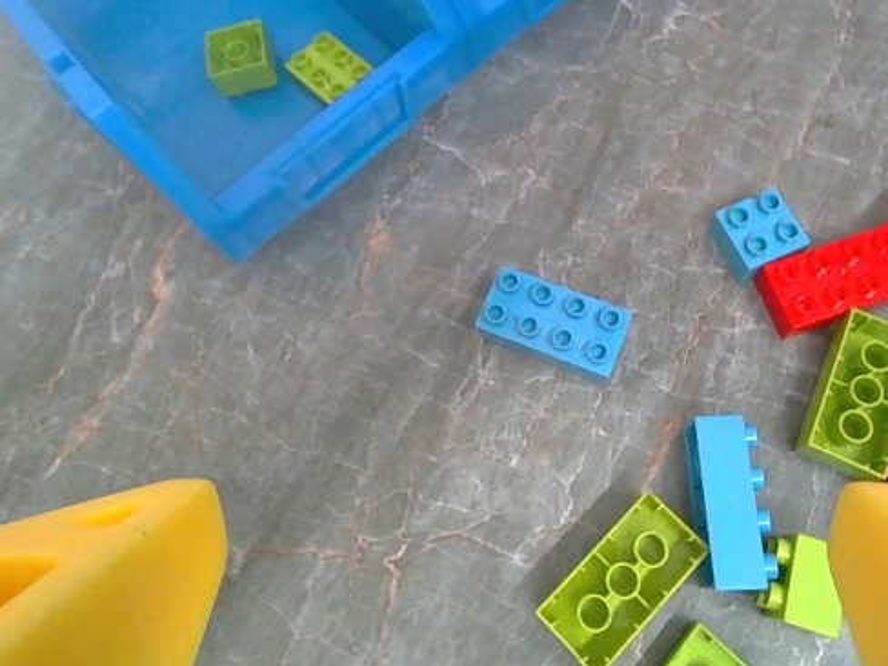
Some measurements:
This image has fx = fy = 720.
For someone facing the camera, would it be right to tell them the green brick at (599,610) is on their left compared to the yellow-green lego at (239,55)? yes
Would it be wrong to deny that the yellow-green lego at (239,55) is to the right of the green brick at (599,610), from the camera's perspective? no
